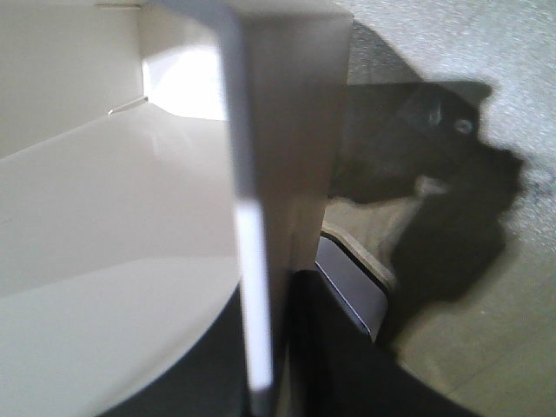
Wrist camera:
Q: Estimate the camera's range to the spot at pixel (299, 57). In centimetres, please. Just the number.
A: 12.3
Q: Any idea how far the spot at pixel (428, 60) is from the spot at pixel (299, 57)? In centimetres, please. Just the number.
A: 56.1
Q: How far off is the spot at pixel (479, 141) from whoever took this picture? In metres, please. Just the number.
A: 0.622
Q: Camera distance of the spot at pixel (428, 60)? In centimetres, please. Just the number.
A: 62.1
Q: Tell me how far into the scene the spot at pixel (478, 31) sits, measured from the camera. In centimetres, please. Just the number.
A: 57.9
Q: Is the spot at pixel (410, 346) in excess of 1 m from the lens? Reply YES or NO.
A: NO
